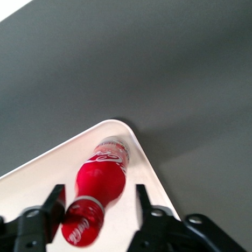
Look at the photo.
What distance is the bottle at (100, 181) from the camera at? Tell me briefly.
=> 0.167 m.
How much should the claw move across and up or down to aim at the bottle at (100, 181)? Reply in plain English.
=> 0.001 m to the right and 0.005 m up to line up with the bottle at (100, 181).
